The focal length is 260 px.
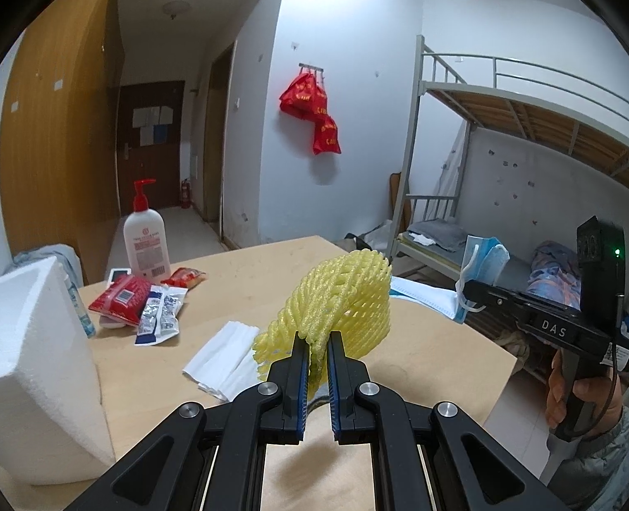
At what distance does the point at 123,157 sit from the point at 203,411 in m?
4.170

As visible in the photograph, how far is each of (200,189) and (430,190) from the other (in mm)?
2693

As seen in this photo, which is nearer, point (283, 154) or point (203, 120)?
point (283, 154)

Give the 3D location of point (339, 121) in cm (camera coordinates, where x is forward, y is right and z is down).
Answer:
(175.7, 18.7, -103.2)

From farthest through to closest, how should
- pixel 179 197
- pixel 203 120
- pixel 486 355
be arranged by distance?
pixel 179 197, pixel 203 120, pixel 486 355

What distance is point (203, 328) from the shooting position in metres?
0.341

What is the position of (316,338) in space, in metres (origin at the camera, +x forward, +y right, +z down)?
(0.108, 0.001, 0.036)

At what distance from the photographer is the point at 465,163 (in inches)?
75.85

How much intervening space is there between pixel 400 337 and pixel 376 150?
6.845 feet

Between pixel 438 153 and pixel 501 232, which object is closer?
pixel 501 232

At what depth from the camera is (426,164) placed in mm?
2238

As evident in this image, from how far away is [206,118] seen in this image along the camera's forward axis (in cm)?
244.8

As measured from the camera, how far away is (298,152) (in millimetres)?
1683

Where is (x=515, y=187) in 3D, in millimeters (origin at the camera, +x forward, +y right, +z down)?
(1599, 1684, -615)

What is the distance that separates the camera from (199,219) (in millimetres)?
3110

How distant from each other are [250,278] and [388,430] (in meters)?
0.452

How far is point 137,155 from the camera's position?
2.907 meters

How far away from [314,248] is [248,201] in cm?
131.6

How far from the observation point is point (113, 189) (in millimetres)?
2527

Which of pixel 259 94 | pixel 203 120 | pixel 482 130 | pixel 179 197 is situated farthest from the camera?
pixel 179 197

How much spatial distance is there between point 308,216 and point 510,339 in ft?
5.579

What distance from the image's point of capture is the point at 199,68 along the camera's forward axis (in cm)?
270.9

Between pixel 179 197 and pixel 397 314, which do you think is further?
pixel 179 197
